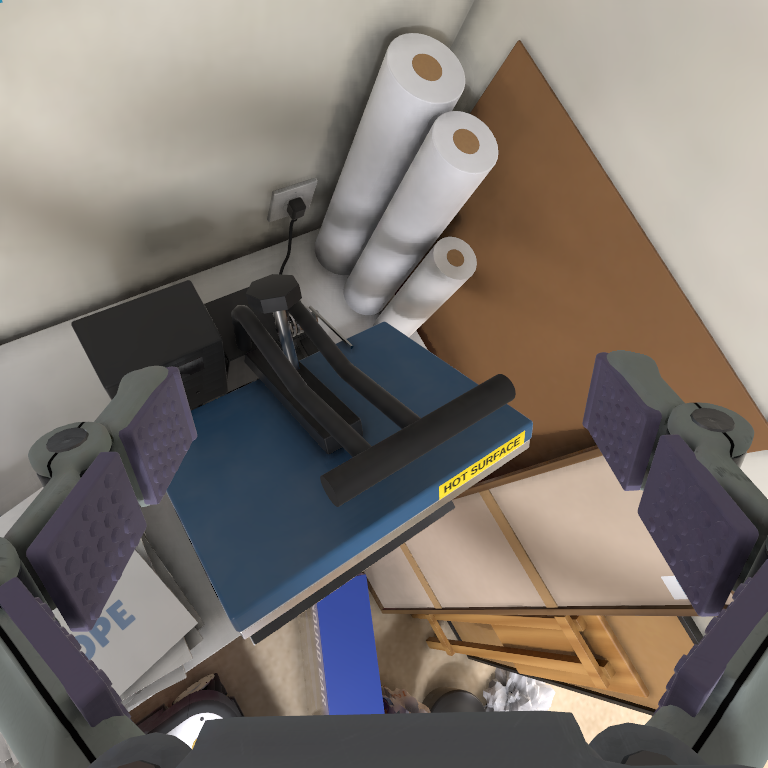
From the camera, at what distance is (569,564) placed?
951 mm

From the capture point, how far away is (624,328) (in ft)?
2.337

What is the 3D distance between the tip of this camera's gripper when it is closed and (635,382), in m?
0.060

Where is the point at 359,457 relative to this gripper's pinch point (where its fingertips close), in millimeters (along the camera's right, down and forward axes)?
(-23, 65, 338)

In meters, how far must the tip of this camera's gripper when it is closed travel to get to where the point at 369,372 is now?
0.572

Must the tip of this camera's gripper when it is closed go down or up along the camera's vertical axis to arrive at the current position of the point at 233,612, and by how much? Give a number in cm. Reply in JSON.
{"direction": "down", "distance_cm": 19.9}

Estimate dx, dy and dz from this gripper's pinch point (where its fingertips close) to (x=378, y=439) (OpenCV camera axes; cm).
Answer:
(-0.7, 6.2, 47.0)

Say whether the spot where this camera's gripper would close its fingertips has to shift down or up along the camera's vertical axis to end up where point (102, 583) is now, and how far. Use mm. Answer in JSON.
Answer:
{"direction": "down", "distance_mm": 35}

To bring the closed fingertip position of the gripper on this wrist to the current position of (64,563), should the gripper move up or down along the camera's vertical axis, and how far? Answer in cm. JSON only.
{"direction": "down", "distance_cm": 2.8}

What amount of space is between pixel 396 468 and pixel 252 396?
286 millimetres

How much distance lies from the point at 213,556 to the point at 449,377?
35.6cm

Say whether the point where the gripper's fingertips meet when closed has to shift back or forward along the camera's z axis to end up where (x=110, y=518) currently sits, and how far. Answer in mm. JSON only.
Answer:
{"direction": "back", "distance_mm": 39}

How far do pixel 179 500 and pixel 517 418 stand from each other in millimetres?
392

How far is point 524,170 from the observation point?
733 millimetres

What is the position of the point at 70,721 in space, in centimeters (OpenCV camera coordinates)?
(-3.9, 4.2, 6.5)

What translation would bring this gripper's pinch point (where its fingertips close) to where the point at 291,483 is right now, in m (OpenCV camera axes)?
(-0.102, 0.106, 0.430)

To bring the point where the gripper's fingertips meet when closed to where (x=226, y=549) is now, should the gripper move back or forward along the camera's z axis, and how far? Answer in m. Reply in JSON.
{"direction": "forward", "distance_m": 0.372}

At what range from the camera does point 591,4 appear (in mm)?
571

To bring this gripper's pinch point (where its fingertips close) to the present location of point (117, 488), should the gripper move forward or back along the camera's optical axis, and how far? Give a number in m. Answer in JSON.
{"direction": "back", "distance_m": 0.035}

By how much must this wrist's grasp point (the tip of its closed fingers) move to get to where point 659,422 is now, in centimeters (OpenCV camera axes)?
(5.7, 0.6, -3.0)
